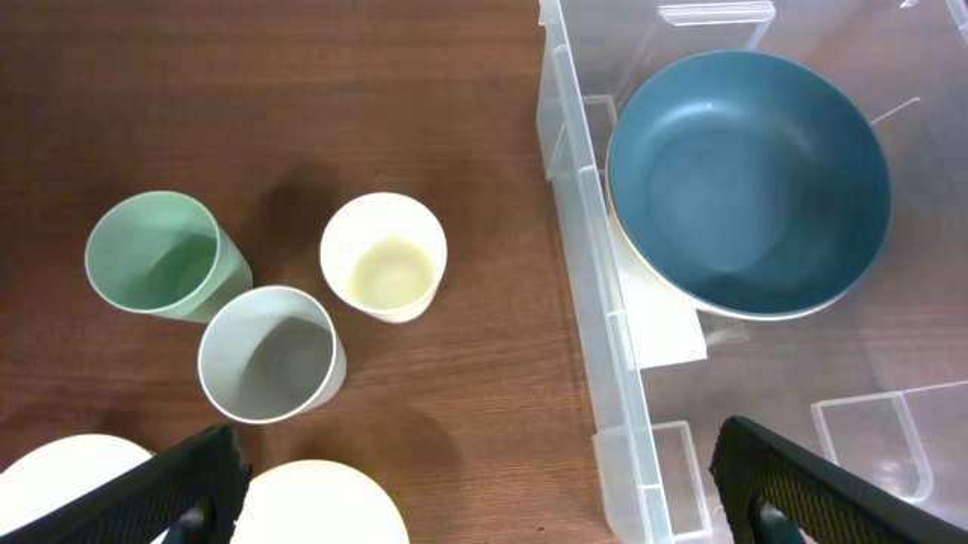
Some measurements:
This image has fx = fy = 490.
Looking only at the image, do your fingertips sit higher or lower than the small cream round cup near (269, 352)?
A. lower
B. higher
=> A.
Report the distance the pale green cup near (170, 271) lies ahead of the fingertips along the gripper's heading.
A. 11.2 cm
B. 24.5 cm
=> B.
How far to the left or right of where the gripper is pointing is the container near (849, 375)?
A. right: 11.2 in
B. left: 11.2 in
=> A.
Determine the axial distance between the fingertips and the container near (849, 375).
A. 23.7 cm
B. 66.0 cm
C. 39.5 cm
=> A.
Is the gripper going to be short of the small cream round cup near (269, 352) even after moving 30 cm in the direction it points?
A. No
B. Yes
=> A.
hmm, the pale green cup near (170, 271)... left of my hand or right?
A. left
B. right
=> A.
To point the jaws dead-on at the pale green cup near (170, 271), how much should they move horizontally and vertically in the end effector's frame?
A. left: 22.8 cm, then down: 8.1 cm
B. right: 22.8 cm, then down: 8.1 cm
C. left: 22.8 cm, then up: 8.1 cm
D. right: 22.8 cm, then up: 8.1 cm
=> A.
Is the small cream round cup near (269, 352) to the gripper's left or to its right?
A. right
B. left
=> B.
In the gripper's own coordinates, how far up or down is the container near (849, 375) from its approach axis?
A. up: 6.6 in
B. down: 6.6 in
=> B.
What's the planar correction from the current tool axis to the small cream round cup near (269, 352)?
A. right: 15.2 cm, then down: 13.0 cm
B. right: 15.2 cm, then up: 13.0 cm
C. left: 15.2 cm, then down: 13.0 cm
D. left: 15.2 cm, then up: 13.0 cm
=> C.
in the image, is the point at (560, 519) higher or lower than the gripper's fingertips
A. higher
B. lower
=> B.
